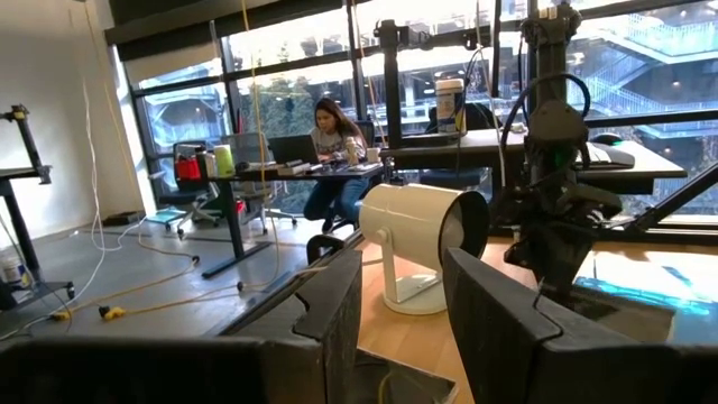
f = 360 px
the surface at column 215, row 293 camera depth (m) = 2.5
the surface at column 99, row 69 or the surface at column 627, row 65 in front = surface at column 627, row 65
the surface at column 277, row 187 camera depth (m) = 3.6
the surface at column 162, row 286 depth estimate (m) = 2.7
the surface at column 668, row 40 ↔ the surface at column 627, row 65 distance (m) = 0.3
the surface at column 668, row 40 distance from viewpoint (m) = 2.6
